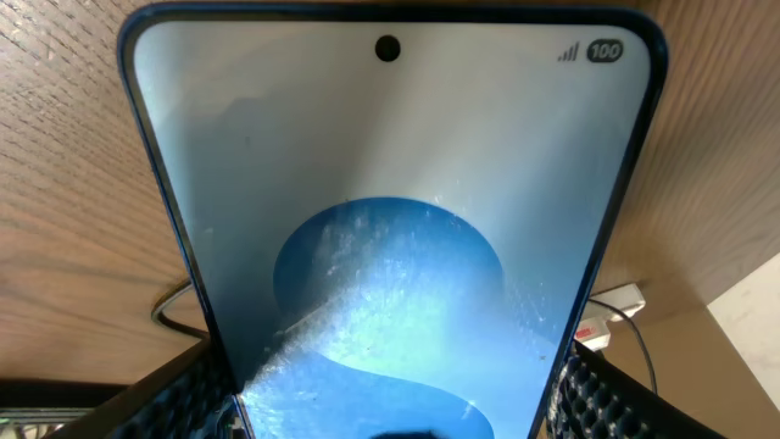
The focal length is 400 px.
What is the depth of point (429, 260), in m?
0.073
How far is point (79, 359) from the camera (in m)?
0.308
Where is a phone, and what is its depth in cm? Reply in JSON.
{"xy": [394, 145], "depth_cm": 6.3}
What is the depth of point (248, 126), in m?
0.062
